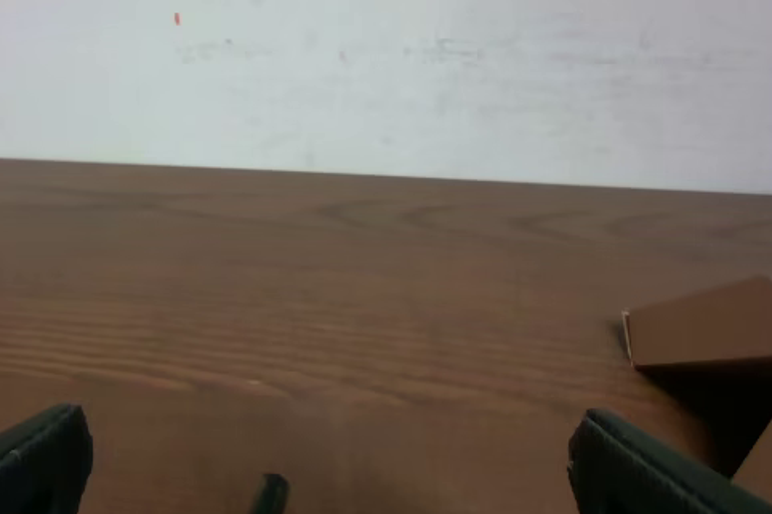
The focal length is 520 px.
Distance from the end of the fingers to the cardboard at column 724, row 330, please. Answer in centimeters.
28.1 centimetres.

